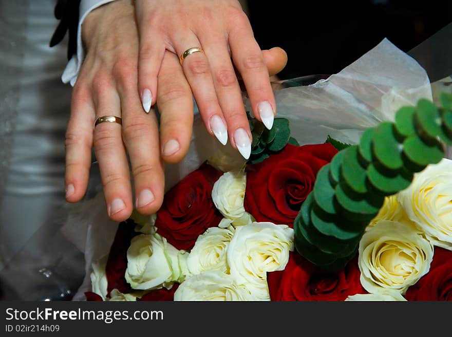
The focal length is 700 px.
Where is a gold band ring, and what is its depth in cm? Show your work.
Pixel: (108, 119)
Endpoints: (95, 120), (121, 119)
Size in the image = sqrt((121 - 95)**2 + (120 - 119)**2) = 26 px
Real size ~ 2.4 cm
Depth = focal length * real size / size in the image = 700 * 2.4 / 26 = 64.6 cm
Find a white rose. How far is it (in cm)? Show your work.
Pixel: (212, 288)
Endpoints: (177, 288), (249, 290)
Size in the image = sqrt((249 - 177)**2 + (290 - 288)**2) = 72 px
Real size ~ 5.2 cm
Depth = focal length * real size / size in the image = 700 * 5.2 / 72 = 50.6 cm
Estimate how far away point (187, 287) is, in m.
0.52
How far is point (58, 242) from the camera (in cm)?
63.7
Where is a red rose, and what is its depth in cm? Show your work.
Pixel: (313, 281)
Endpoints: (267, 281), (359, 281)
Size in the image = 359 - 267 = 92 px
Real size ~ 6.5 cm
Depth = focal length * real size / size in the image = 700 * 6.5 / 92 = 49.5 cm
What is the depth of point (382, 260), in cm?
49.5
